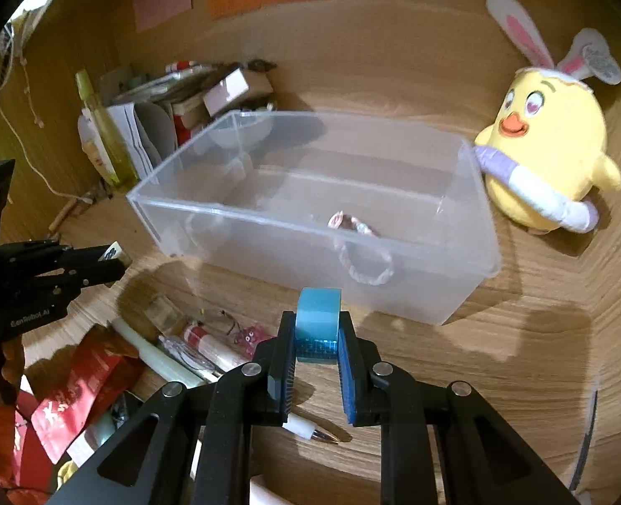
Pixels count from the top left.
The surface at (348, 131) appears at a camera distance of 24 centimeters.
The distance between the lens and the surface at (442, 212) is 24 centimeters.
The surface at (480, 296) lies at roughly 17 centimeters from the camera.
